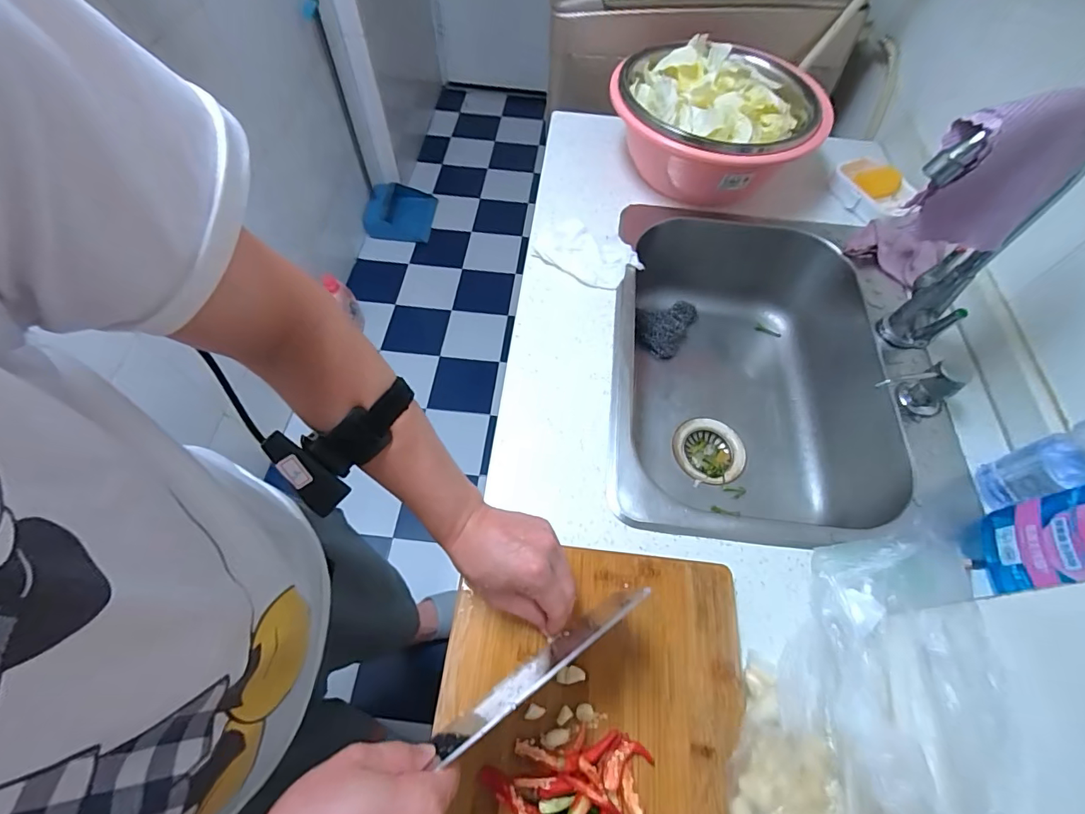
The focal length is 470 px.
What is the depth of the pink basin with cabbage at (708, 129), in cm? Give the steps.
Edge pixels: (615, 112), (834, 112)
True span ≈ 35.1 cm
Span in pixels = 834 - 615 = 219 px
Depth = focal length * true span / span in pixels = 470 * 35.1 / 219 = 75.3 cm
